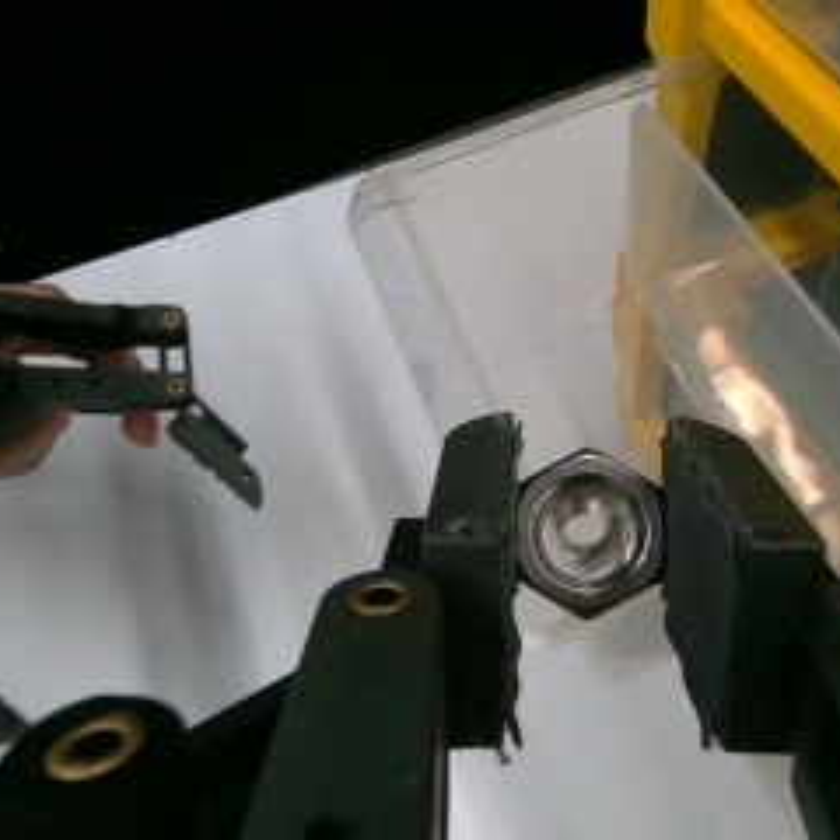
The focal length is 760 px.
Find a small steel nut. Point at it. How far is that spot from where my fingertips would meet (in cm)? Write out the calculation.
Where the fingertips would meet: pixel (573, 464), depth ≈ 11.2 cm
Small steel nut: pixel (589, 519), depth ≈ 9.1 cm
Forward = object depth − fingertip depth = 9.1 − 11.2 = -2.1 cm
Right of the fingertips ≈ 0.0 cm
Down from the fingertips ≈ 0.5 cm
Total distance = √(forward² + right² + down²) = √((-2.1)² + 0.0² + 0.5²) = 2.2 cm
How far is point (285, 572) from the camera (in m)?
0.341
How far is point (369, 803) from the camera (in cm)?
4.8
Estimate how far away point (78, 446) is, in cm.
38.0
